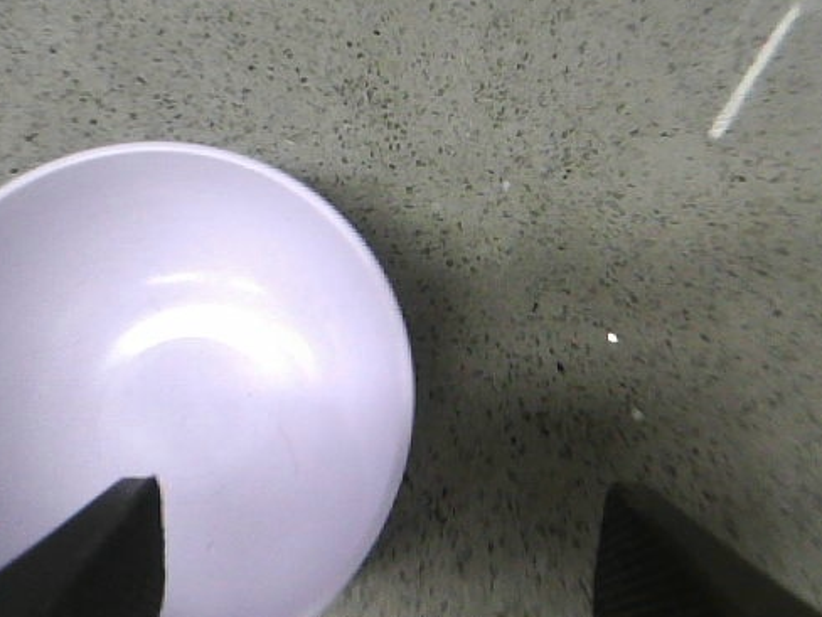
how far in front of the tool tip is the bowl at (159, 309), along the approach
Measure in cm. 14.0 centimeters in the pointing direction.
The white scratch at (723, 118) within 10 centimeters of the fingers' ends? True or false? False
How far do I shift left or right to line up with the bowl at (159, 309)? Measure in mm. Looks like 68 millimeters left.
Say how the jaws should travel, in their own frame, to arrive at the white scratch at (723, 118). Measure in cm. Go 11.7 centimeters right, 3.6 centimeters up and 19.2 centimeters forward.
